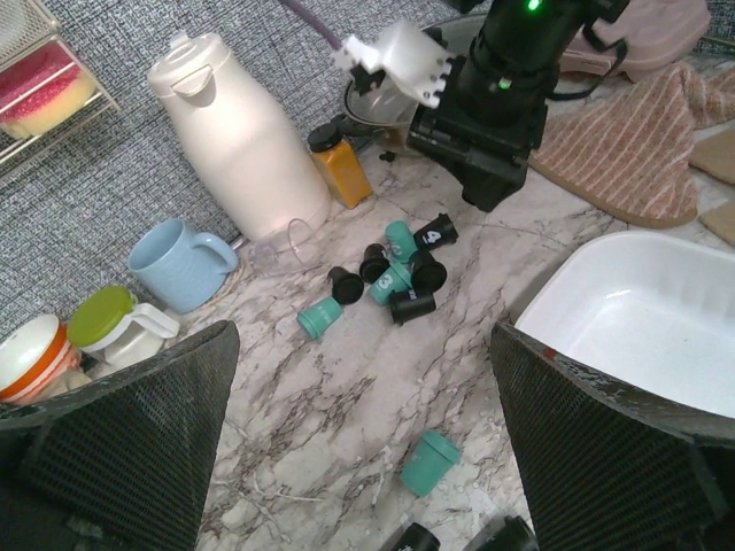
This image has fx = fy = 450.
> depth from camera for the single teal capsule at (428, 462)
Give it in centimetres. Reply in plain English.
Maybe 33.1cm.
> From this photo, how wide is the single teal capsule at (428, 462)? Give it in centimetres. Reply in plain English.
roughly 2.8cm
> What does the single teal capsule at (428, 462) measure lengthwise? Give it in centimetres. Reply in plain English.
4.7cm end to end.
